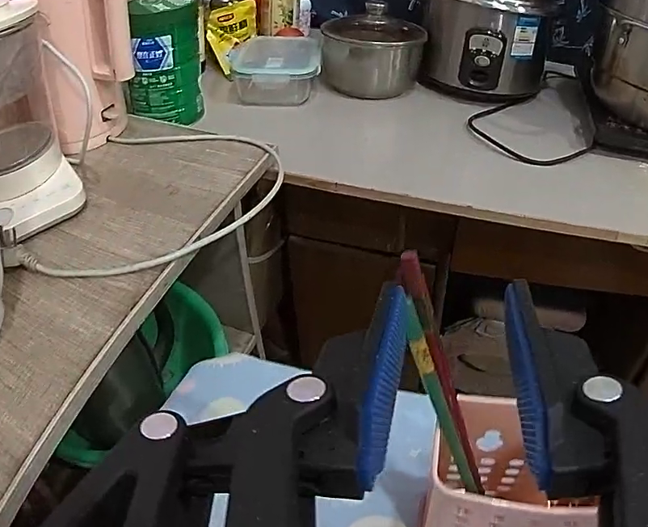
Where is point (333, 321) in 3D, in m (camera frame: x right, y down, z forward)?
(0.015, 0.112, 0.964)

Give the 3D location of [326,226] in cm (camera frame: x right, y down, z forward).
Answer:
(0.3, -6.0, 82.2)

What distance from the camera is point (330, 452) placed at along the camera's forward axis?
0.077 m

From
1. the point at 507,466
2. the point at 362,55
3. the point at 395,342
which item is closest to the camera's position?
the point at 395,342

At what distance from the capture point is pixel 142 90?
26.26 inches

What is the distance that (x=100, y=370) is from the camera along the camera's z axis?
379 millimetres

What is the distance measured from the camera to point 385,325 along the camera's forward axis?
10.7cm

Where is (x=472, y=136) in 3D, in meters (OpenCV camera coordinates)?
(0.225, -0.194, 0.719)

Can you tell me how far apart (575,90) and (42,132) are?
975 mm

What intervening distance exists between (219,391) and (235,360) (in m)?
0.040

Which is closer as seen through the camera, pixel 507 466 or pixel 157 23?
pixel 507 466

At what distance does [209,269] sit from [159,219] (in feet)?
0.830

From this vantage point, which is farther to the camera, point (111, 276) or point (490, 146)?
point (490, 146)

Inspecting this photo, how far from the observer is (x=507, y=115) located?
2.551 ft

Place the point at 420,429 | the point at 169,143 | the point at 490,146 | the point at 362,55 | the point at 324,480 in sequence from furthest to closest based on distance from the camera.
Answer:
1. the point at 362,55
2. the point at 490,146
3. the point at 169,143
4. the point at 420,429
5. the point at 324,480

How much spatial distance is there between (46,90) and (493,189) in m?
0.572

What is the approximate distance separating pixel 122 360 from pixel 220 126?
37.3cm

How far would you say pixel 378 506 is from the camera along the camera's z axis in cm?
34.9

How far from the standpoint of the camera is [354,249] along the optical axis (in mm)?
831

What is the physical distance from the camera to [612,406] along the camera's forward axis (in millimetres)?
69

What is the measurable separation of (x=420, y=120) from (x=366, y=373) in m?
0.722

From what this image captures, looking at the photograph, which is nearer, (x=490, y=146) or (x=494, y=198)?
(x=494, y=198)

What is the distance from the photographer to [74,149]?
0.564 metres
